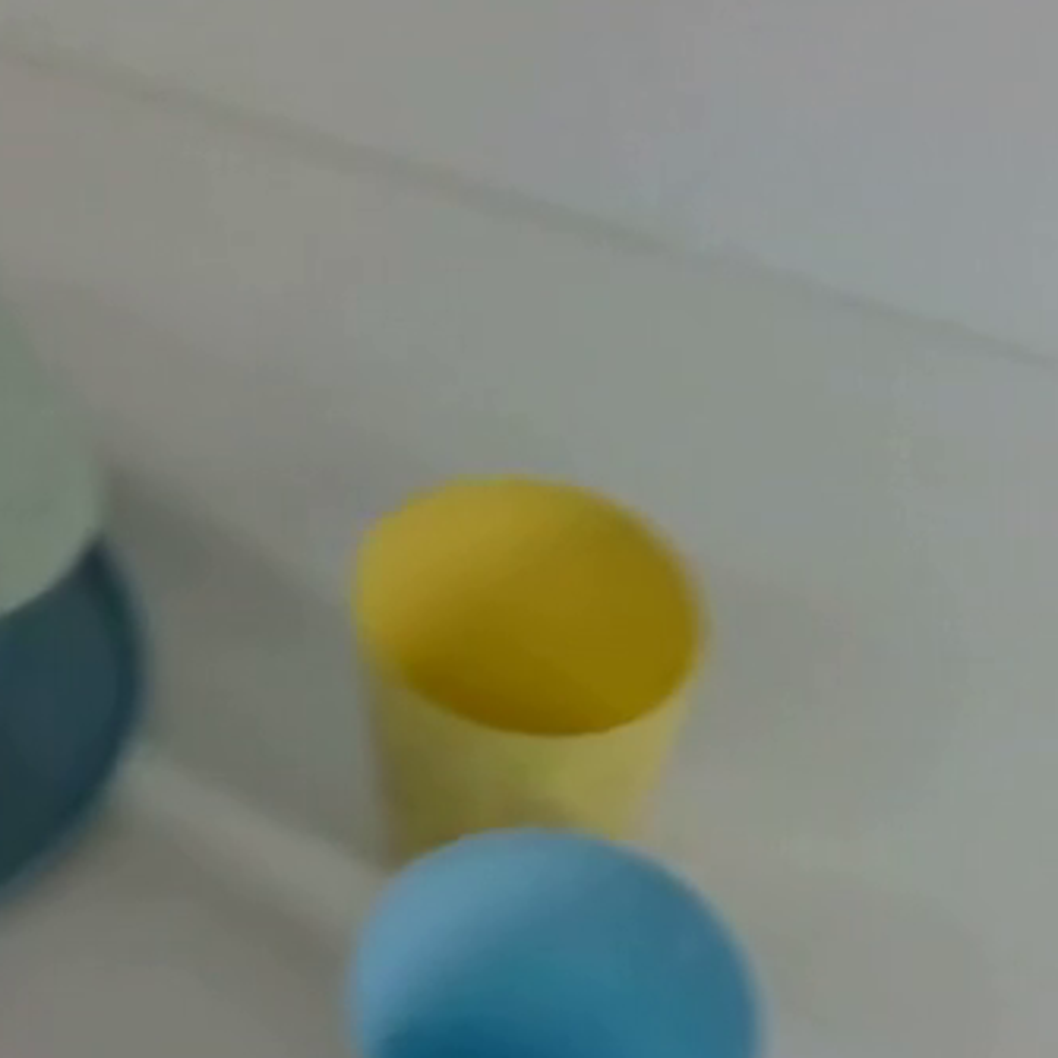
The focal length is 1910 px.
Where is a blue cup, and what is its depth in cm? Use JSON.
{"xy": [551, 993], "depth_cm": 39.6}
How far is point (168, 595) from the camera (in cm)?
50.3
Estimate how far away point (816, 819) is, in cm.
48.3
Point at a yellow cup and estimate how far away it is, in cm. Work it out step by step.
Pixel: (529, 620)
Endpoints: (371, 675), (701, 641)
Span in the image = sqrt((701 - 371)^2 + (675 - 641)^2) = 332 px
Real span: about 7.1 cm
Distance = focal length * real span / span in the image = 1910 * 7.1 / 332 = 40.8 cm
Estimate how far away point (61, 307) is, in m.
0.565
